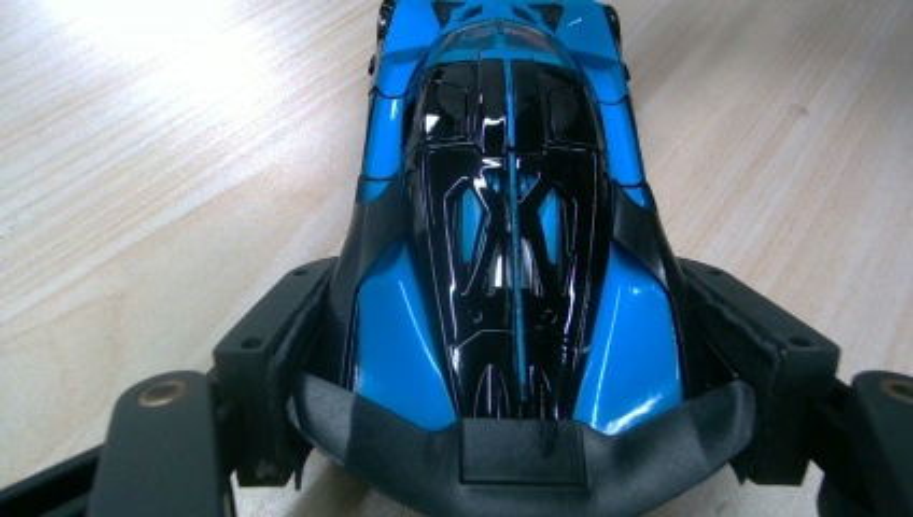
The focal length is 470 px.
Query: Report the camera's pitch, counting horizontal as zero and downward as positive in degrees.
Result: 60 deg
